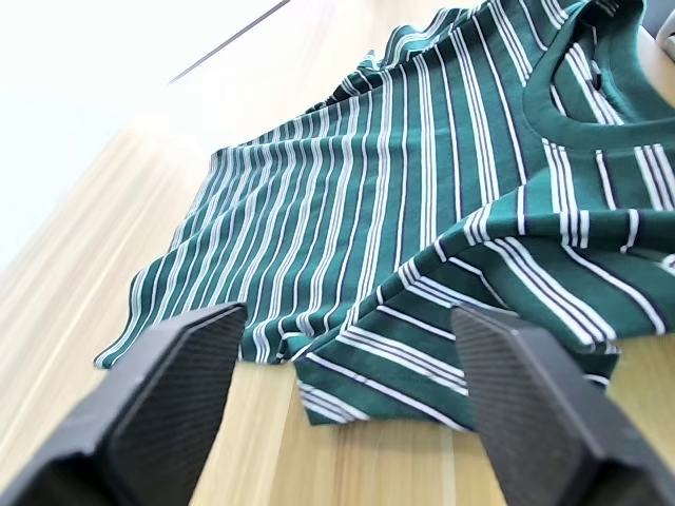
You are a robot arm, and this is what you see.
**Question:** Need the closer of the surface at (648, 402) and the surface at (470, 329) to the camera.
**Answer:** The surface at (470, 329)

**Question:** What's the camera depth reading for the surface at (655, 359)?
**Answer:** 115 millimetres

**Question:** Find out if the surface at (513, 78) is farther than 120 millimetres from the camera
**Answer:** Yes

